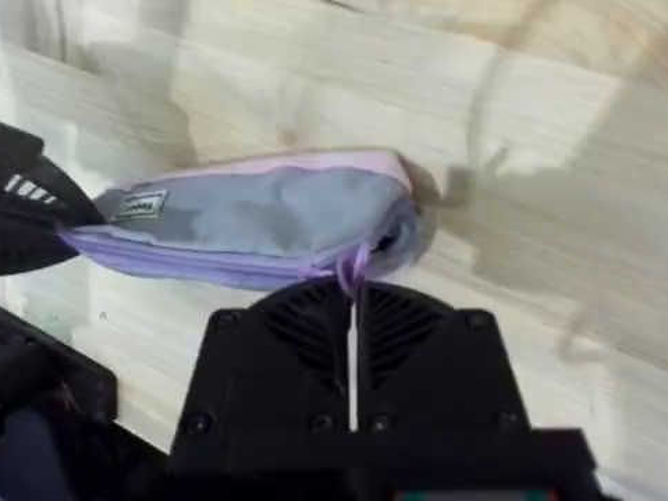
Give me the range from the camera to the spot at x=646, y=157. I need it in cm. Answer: About 24.7 cm.
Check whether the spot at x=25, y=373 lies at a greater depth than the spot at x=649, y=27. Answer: Yes.
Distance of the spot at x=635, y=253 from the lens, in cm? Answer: About 26.5 cm.
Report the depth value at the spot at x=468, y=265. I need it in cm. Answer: About 30.9 cm.
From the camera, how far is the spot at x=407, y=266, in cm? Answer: About 32.8 cm.
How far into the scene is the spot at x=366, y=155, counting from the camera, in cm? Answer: About 29.8 cm.
